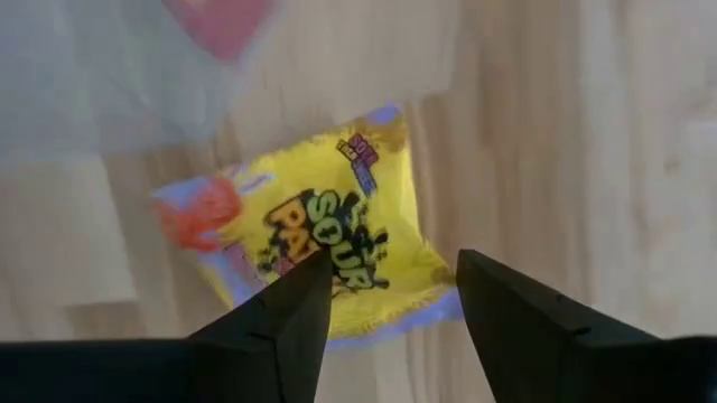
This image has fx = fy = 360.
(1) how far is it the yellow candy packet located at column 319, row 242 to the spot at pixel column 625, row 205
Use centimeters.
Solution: 9.7 centimeters
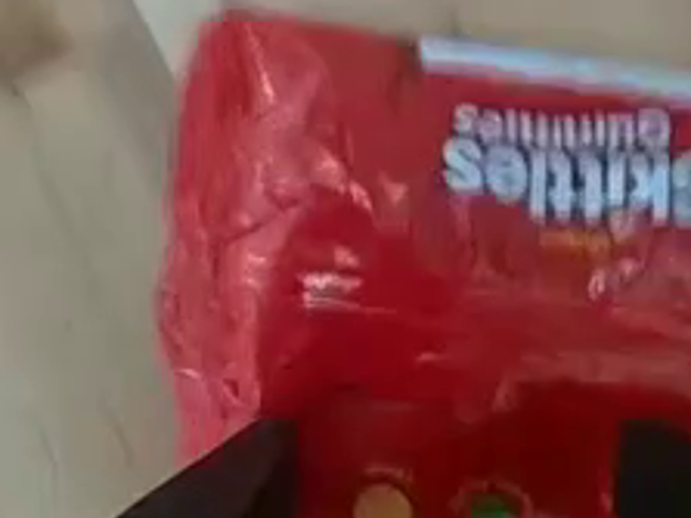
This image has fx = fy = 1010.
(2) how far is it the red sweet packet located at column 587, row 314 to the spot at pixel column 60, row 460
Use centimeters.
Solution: 6.7 centimeters
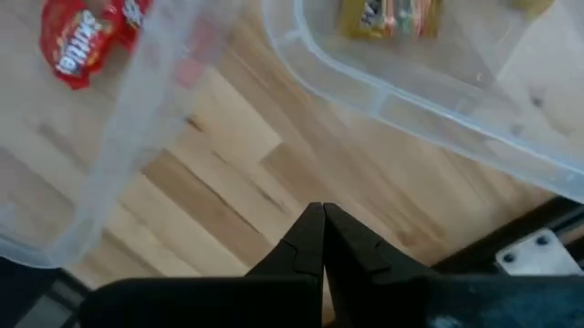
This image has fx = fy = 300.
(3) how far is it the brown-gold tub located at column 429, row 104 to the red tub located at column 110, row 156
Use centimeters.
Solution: 29.8 centimeters
